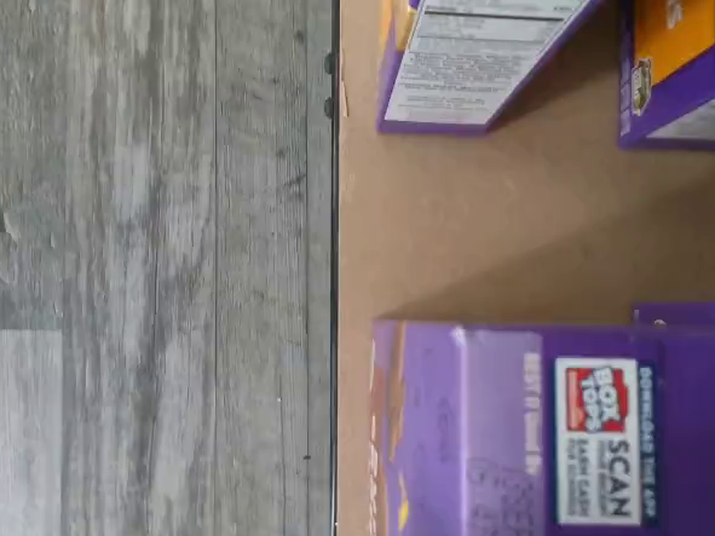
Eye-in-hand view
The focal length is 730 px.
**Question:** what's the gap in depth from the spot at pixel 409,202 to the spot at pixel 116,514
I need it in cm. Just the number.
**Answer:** 5.3

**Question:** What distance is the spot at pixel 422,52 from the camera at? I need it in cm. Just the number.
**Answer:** 21.9

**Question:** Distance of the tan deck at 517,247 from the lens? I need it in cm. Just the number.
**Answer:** 31.6

